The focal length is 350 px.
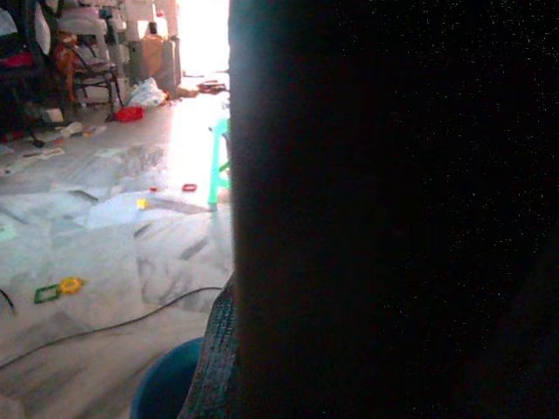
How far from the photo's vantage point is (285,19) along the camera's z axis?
0.046 m

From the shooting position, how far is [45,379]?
916mm

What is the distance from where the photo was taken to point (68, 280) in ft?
3.966

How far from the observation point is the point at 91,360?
957mm

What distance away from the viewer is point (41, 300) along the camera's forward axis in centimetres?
113.3

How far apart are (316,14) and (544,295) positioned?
0.054 m

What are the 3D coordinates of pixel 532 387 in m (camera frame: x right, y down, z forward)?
(0.042, 0.030, 0.059)

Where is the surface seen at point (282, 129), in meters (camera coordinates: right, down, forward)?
(0.000, -0.011, 0.050)

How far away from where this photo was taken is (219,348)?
0.211 feet

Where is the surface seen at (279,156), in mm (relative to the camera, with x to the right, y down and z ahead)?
(0, -7, 51)

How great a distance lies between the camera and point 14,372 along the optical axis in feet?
3.049

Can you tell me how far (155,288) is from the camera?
3.895 ft

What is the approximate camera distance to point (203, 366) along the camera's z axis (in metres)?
0.065
